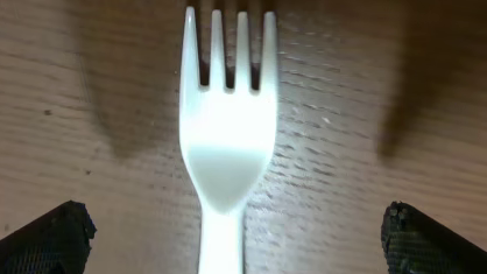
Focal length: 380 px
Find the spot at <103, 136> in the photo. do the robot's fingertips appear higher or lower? lower
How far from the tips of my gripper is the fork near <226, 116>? approximately 2.7 centimetres
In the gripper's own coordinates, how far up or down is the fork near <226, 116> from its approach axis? up 2.5 centimetres
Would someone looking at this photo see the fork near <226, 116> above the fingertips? yes
